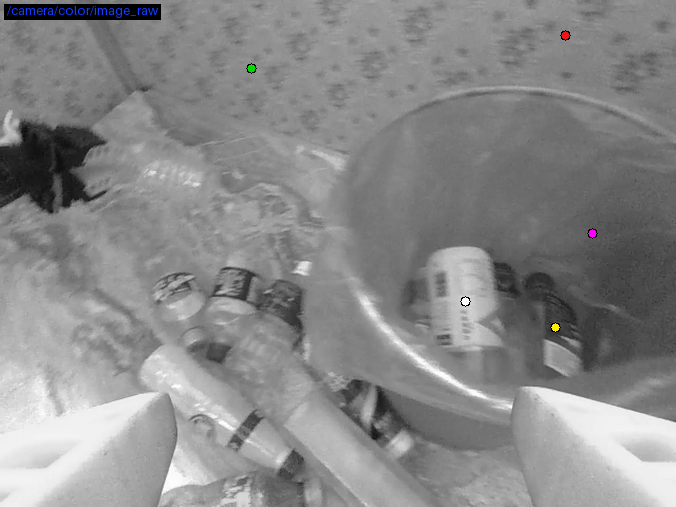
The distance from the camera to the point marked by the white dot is 396 millimeters.
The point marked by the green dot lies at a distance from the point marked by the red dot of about 456 millimeters.
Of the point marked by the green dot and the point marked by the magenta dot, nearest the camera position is the point marked by the magenta dot.
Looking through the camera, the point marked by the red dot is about 411 millimeters away.
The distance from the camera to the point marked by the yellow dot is 374 millimeters.
